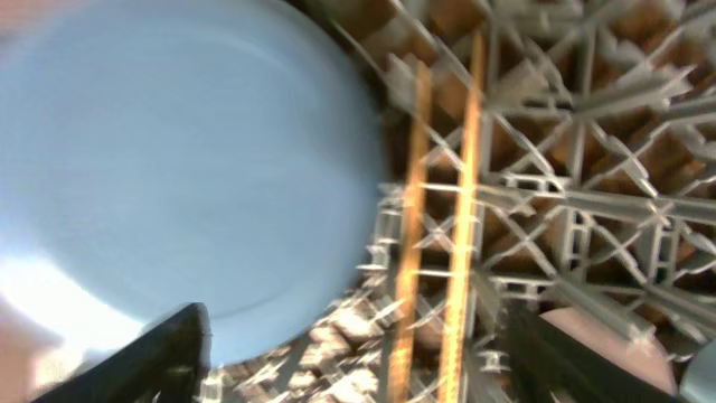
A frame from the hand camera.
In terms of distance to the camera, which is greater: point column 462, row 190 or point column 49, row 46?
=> Point column 462, row 190.
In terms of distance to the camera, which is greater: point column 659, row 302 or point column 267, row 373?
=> Point column 267, row 373.
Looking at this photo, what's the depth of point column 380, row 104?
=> About 0.239 m.
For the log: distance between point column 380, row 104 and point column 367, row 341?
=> About 0.160 m.
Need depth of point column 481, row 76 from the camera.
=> About 0.223 m.
